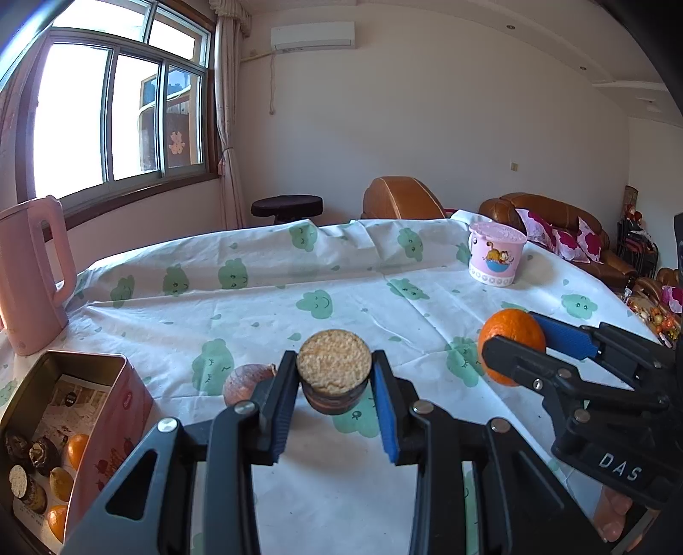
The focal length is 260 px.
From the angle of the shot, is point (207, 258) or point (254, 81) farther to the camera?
point (254, 81)

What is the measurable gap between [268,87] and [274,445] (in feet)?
9.079

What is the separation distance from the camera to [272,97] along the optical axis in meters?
1.932

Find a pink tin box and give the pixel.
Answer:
[63,430]

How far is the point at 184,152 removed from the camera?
1.650m

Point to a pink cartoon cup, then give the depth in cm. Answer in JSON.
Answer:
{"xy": [496, 252], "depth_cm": 33.9}

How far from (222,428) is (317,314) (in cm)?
23.6

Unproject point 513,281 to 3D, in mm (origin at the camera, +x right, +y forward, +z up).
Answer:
(313, 377, 18)

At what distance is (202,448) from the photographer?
0.062 metres

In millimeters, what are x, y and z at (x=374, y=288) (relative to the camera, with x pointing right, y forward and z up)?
(56, 356, 5)

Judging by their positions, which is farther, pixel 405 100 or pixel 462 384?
pixel 405 100

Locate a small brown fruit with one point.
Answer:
[248,383]

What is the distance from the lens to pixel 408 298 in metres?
0.328

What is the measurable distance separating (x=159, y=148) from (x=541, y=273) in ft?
6.692

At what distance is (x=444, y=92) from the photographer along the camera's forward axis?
5.891 ft

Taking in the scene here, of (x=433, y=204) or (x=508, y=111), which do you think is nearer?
(x=433, y=204)

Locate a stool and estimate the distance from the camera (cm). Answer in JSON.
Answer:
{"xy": [285, 207], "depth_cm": 191.9}

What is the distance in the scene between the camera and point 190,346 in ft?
0.789

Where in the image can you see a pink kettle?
(30, 273)

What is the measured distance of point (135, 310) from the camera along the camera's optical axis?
0.286m

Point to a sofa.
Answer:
(554, 226)

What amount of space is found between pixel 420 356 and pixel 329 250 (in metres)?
0.218

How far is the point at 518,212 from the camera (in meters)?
1.892
